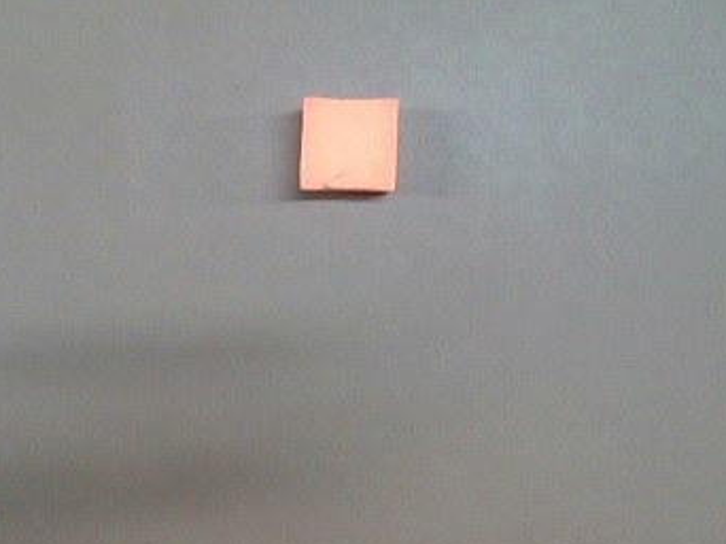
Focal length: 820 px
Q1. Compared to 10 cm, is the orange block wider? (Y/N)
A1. N

